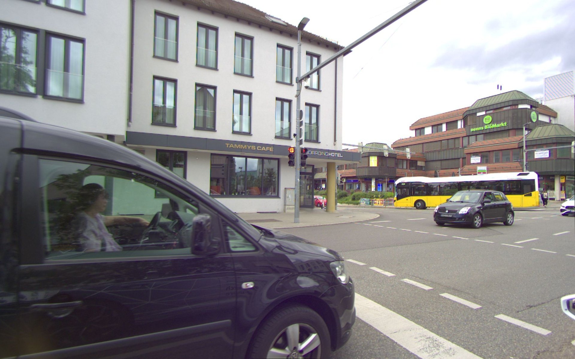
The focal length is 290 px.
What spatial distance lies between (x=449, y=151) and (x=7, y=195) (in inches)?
2323

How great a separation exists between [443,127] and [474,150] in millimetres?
13446

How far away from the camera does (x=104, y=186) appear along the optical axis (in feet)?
5.16

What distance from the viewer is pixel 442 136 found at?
53.5m

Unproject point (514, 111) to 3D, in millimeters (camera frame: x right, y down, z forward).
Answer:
(33314, -10021, 43760)

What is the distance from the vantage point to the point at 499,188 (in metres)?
26.8

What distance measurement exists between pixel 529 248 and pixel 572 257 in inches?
34.0

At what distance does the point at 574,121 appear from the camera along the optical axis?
4845cm

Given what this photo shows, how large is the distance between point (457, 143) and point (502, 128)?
27.3 feet

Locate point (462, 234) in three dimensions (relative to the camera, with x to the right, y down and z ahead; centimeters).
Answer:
(533, 157, 909)

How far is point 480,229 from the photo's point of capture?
403 inches

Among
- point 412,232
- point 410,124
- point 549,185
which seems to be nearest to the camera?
point 412,232

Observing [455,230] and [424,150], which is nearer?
[455,230]

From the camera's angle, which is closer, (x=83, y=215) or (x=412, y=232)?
(x=83, y=215)

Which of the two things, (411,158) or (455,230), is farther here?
(411,158)

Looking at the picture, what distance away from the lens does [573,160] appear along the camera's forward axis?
3470 cm

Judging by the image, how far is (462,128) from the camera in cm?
5055

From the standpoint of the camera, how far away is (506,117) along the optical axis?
44319mm

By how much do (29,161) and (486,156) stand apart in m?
50.4

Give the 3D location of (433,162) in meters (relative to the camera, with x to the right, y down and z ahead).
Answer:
(26.91, -3.39, 55.32)

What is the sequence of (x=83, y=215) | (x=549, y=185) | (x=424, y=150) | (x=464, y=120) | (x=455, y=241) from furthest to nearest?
1. (x=424, y=150)
2. (x=464, y=120)
3. (x=549, y=185)
4. (x=455, y=241)
5. (x=83, y=215)

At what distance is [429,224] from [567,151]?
3542 cm

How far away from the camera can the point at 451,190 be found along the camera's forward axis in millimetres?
28549
